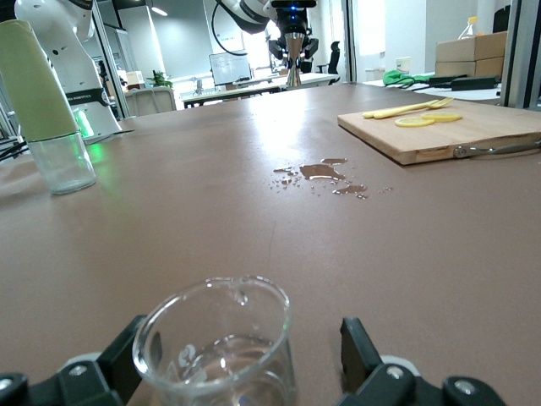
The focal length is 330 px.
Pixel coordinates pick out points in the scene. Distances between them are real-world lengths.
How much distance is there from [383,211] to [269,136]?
422 mm

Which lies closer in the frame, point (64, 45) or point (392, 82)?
point (64, 45)

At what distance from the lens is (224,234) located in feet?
0.946

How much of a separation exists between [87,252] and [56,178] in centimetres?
26.3

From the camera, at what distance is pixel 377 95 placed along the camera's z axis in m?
1.039

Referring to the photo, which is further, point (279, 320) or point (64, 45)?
point (64, 45)

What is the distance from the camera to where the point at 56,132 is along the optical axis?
47.1 centimetres

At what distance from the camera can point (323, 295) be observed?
19.4cm

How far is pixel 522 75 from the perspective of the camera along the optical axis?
20.26 inches

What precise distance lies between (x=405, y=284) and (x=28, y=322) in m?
0.239

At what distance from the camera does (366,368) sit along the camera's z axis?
0.374 feet

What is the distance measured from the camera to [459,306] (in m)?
0.169

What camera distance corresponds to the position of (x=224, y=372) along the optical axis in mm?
150

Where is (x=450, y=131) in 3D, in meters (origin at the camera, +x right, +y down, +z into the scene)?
(0.236, -0.096, 0.429)

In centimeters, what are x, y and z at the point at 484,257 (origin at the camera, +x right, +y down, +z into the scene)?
(13.4, 3.4, 20.5)

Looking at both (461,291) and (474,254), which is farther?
(474,254)

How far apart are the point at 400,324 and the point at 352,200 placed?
0.166 meters

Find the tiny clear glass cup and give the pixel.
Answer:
(215, 348)
